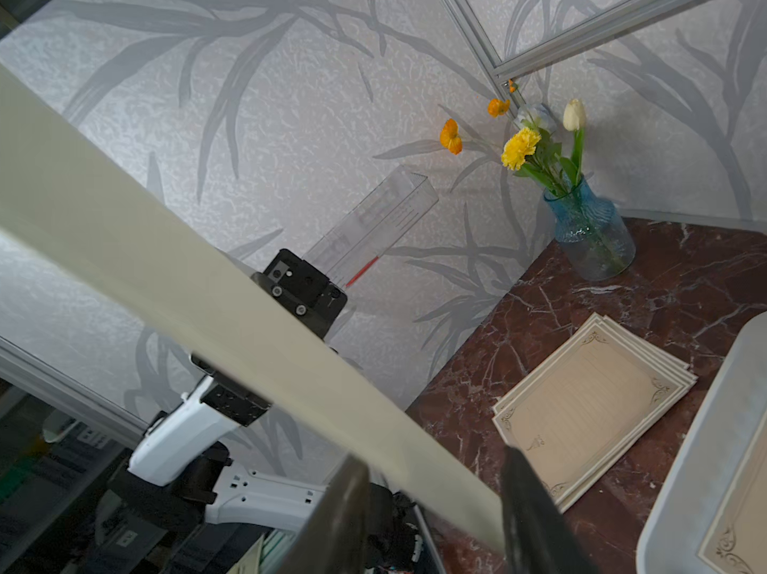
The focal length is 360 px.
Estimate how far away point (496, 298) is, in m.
0.961
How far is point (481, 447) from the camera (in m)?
0.647
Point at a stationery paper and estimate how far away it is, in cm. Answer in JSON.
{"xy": [580, 408], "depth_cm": 57.6}
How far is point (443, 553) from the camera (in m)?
0.566
